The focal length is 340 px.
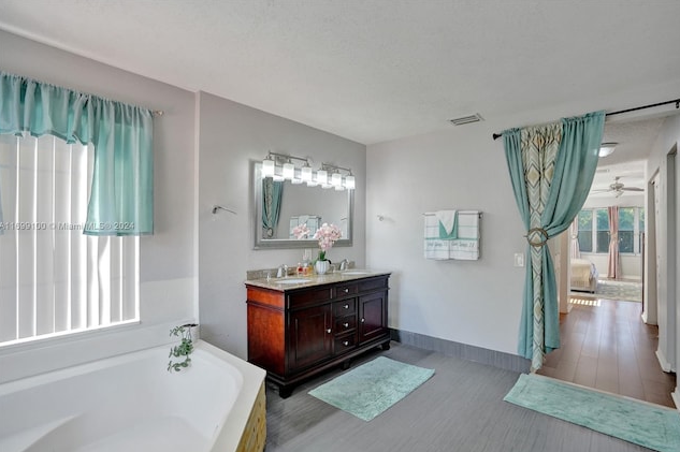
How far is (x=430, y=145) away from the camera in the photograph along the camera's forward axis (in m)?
4.01

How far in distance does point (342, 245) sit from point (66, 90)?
2932 mm

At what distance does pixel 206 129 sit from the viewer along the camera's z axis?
2.90 m

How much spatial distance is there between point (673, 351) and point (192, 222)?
450cm

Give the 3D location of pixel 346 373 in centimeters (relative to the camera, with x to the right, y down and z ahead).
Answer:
(6, 143, 326)

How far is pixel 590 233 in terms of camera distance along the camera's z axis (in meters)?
9.49

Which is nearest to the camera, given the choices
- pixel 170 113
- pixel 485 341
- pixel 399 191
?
pixel 170 113

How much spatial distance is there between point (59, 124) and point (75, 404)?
1.77 metres

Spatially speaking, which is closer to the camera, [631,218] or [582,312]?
[582,312]

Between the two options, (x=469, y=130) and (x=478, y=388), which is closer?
(x=478, y=388)

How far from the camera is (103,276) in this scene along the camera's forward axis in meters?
2.41

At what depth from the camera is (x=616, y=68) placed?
7.92 feet

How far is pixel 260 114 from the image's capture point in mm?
3322

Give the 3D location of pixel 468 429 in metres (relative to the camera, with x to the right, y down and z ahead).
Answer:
(0.91, 1.43, 2.37)

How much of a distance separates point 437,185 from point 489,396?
87.2 inches

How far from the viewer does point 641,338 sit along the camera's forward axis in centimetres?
425

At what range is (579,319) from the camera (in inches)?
206

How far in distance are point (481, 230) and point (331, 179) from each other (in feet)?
5.82

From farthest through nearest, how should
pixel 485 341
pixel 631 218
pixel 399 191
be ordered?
pixel 631 218, pixel 399 191, pixel 485 341

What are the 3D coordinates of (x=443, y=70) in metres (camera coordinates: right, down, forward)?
(0.76, -1.15, 2.48)

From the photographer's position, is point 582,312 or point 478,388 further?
point 582,312

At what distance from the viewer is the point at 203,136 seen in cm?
288

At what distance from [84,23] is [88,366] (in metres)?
2.12
